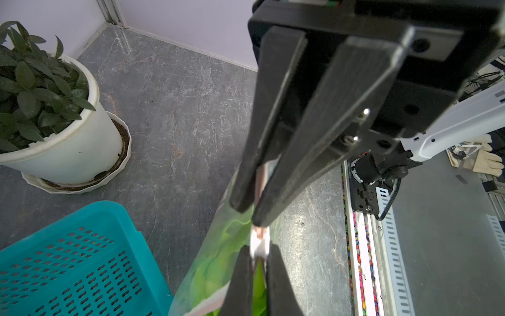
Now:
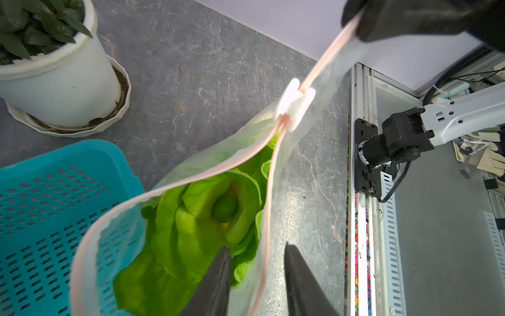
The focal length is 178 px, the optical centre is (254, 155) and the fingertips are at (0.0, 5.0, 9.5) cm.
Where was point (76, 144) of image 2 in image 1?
[85, 208]
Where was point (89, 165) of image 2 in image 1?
[96, 224]
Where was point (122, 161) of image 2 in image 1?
[126, 219]
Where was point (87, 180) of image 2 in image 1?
[95, 237]
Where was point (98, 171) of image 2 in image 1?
[104, 227]
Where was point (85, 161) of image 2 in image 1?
[92, 222]
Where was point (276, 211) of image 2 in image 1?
[276, 242]
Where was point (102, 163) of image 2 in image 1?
[107, 221]
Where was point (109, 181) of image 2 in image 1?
[115, 234]
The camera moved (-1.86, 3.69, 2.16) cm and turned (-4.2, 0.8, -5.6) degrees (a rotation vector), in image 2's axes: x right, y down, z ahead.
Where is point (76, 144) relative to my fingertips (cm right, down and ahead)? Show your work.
Same point in image 1: (85, 208)
Lens distortion: small, but non-square pixels can throw off triangulation
Depth by eye ≈ 20.6 cm
Right of the camera ≈ -20.8 cm
Down from the camera ≈ -1.2 cm
Offset = (right, down, depth) − fingertips = (-20.8, -1.2, 20.6) − (0.0, 5.0, 9.5) = (-20.8, -6.2, 11.1) cm
Is that point where the fingertips would close? no
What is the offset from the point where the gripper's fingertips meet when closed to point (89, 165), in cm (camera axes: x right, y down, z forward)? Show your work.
Same point in image 1: (96, 224)
Lens distortion: small, but non-square pixels can throw off triangulation
Depth by eye ≈ 22.4 cm
Right of the camera = (x − centre x) × depth / focal length = (89 − 254) × 22.4 / 178 = -20.8 cm
Down from the camera = (y − centre y) × depth / focal length = (165 − 155) × 22.4 / 178 = 1.3 cm
Offset = (right, down, depth) − fingertips = (-20.8, 1.3, 22.4) − (0.0, 5.0, 9.5) = (-20.8, -3.7, 12.9) cm
Is that point where the fingertips would close? no
